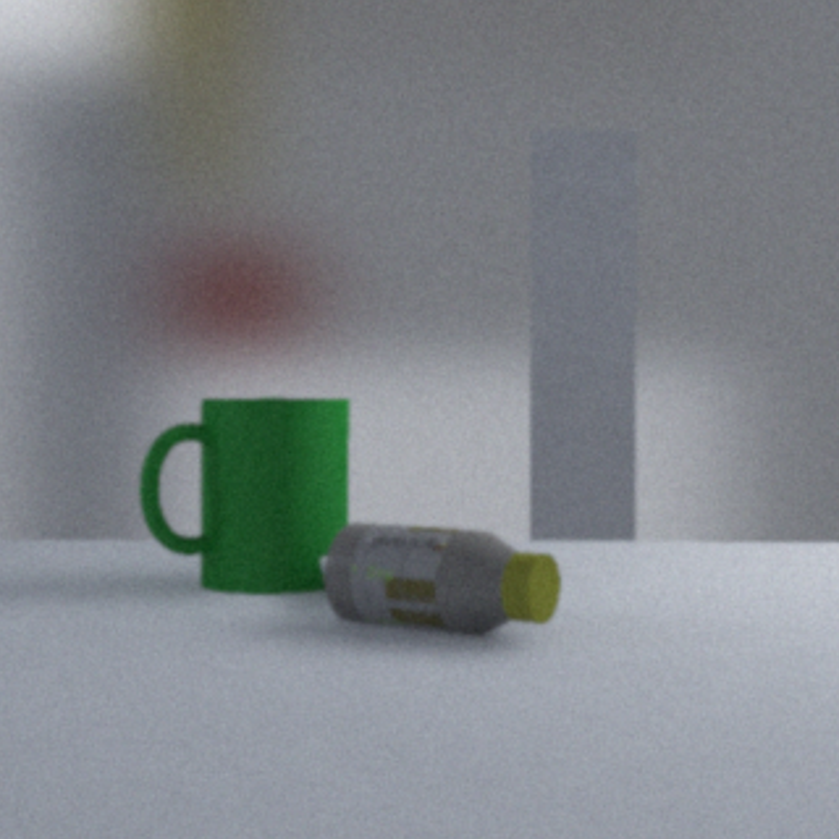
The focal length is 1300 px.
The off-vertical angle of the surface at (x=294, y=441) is 0 degrees.
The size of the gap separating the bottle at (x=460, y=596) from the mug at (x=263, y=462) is 7.5 cm.
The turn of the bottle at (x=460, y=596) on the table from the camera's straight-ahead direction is 56 degrees.
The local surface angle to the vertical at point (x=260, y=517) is 0 degrees.
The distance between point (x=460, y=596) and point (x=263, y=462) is 17.4 cm.
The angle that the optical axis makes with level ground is 2 degrees.
